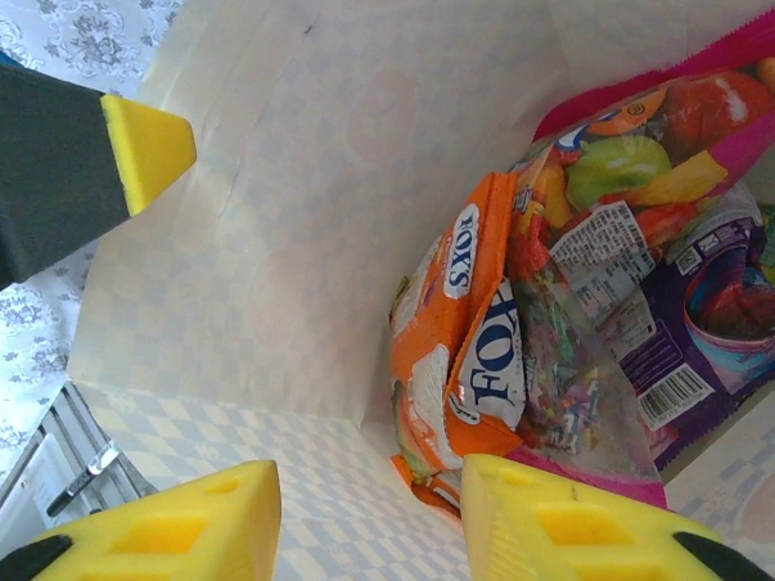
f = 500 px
Drawing a vertical line through the orange-white packet at pixel x=467, y=355, how many of the purple packet at pixel x=724, y=316 and the orange-white packet at pixel x=467, y=355 lie strictly to its right in the picture: none or one? Return JSON. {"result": "one"}
Would a gripper nudging the purple packet at pixel x=724, y=316 straight to the image's vertical midline push it left or right? Return JSON. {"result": "left"}
